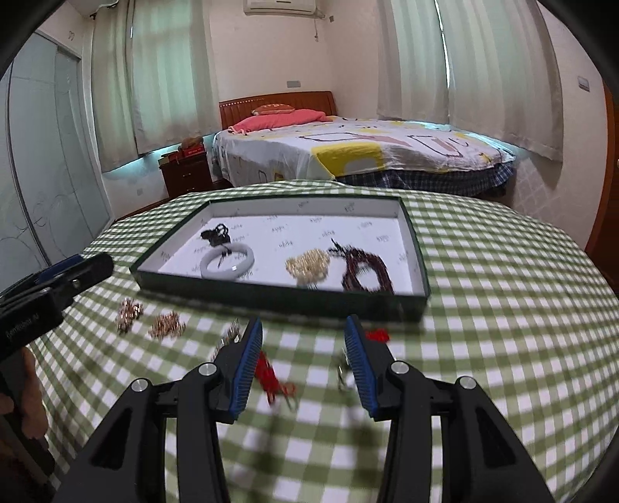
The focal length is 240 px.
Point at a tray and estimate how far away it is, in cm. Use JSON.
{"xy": [280, 228], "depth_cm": 34.6}
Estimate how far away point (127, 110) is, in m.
1.435
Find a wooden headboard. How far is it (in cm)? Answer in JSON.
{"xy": [233, 110], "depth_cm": 202.2}
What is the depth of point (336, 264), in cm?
26.2
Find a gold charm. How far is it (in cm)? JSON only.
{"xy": [308, 267], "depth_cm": 24.1}
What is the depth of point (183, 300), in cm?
23.9
